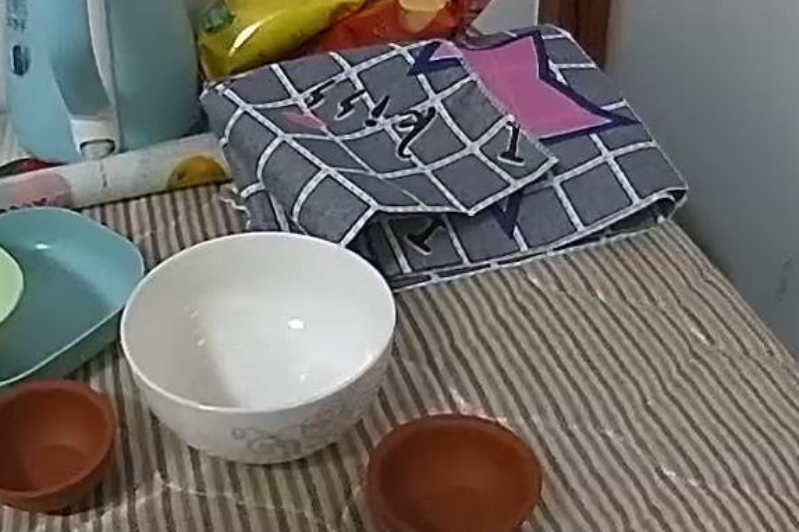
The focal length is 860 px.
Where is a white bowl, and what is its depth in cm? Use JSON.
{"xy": [254, 343], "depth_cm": 42.3}
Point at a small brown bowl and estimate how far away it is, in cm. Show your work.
Location: (454, 488)
Endpoints: (365, 486), (540, 486)
Apparent span = 540 − 365 = 175 px
Real span ≈ 7.2 cm
Depth = focal length × real span / apparent span = 860 × 7.2 / 175 = 35.4 cm
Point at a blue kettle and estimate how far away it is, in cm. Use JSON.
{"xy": [98, 41], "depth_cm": 52.5}
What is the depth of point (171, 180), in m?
0.56
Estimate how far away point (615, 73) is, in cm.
74.7
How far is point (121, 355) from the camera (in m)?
0.44
